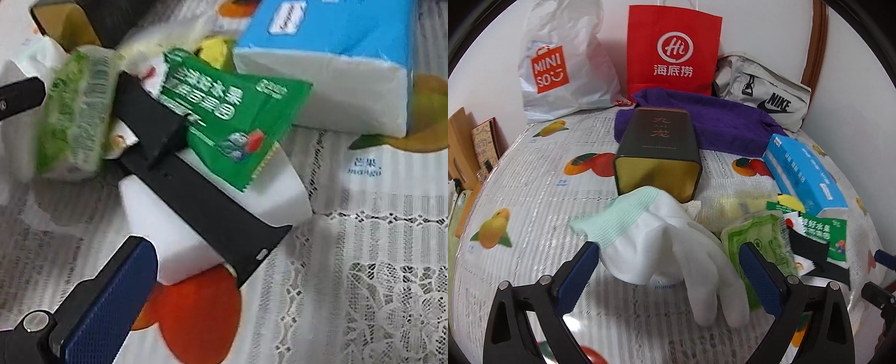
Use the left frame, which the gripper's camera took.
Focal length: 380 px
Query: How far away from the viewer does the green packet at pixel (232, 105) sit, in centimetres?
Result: 18.4
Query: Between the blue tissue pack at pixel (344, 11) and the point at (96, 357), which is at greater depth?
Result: blue tissue pack at pixel (344, 11)
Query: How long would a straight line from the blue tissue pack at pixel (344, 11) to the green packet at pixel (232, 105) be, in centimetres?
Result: 7.5
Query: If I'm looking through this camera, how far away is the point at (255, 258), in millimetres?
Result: 149
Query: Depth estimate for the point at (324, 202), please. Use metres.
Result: 0.186
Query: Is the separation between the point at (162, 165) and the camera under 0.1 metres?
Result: nope
